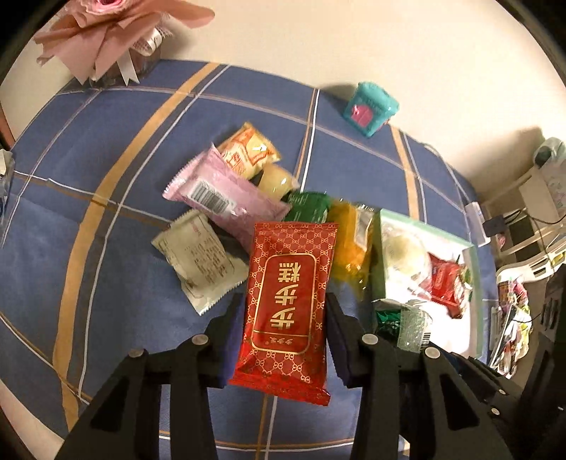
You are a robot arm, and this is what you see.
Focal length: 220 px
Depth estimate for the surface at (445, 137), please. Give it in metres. The surface at (445, 137) sits about 0.405 m away.
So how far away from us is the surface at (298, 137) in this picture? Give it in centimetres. The camera is 29.7 cm from the surface at (298, 137).
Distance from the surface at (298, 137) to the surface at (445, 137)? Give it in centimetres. I get 44.0 cm.
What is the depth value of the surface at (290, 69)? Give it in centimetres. The depth is 34.9 cm.
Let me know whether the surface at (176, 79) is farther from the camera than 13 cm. yep
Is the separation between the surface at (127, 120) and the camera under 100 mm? nope
